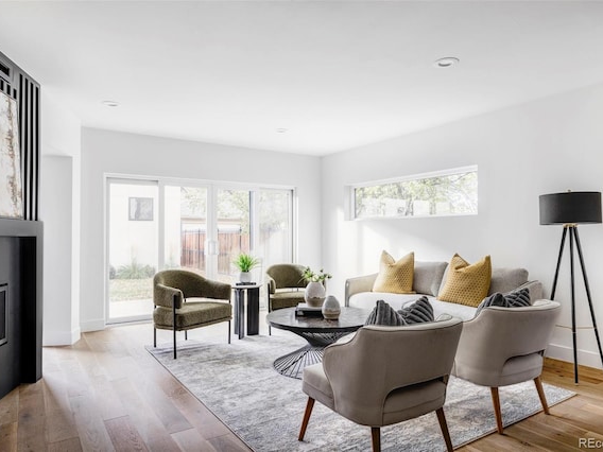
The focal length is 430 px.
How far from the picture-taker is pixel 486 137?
479cm

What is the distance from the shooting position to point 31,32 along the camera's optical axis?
2883 millimetres

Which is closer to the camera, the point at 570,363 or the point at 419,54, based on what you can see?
the point at 419,54

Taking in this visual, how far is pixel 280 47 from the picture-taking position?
3075mm

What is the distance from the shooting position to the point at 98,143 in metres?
5.46

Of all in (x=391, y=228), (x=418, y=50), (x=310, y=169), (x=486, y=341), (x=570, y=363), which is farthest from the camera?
(x=310, y=169)

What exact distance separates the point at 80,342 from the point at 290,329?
9.17 feet

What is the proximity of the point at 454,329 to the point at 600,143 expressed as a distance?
2844 mm

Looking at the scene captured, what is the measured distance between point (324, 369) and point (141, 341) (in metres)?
3.27

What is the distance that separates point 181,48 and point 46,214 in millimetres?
2810

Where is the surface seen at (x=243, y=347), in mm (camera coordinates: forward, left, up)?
(4541, 610, -1282)

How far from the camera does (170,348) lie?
451 centimetres

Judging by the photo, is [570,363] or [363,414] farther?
[570,363]

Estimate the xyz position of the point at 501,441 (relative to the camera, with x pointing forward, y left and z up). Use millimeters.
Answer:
(2471, -1160, -1252)

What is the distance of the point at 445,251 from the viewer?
17.1ft

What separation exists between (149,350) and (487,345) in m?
3.33

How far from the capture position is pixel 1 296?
3223 millimetres

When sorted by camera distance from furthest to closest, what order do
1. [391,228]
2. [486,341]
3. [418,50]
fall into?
[391,228] → [418,50] → [486,341]

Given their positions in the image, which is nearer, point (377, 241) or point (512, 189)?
point (512, 189)

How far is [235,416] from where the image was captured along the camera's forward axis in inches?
112

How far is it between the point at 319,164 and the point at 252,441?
5.43 meters

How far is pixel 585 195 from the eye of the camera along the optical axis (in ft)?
11.5

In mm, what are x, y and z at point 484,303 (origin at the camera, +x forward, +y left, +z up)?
(2748, -1180, -502)
